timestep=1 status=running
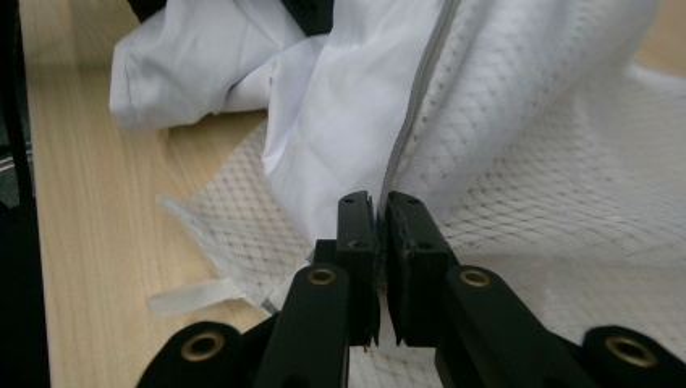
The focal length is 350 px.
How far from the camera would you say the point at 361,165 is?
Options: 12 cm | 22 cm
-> 12 cm
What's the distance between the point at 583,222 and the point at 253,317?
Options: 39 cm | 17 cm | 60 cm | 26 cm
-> 17 cm
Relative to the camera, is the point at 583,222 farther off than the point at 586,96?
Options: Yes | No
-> No
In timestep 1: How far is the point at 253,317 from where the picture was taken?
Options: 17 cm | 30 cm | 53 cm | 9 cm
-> 17 cm
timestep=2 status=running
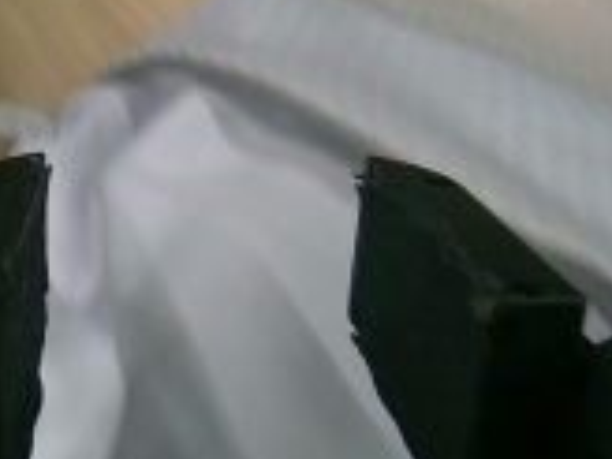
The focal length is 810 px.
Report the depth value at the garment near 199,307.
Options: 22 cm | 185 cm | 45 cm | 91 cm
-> 22 cm
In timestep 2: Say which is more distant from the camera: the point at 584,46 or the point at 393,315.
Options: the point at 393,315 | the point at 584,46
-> the point at 584,46
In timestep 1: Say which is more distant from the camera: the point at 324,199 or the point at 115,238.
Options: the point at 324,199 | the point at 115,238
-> the point at 115,238
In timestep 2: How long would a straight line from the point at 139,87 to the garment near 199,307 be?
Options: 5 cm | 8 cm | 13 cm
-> 8 cm
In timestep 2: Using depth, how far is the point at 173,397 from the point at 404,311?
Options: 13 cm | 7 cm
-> 13 cm
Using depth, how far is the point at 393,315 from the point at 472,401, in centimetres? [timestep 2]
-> 2 cm
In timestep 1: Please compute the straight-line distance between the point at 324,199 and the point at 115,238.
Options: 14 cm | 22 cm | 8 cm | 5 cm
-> 14 cm
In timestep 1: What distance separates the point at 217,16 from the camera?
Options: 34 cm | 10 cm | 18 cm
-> 18 cm
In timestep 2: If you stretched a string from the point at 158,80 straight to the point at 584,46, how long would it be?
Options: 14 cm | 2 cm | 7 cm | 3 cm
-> 14 cm
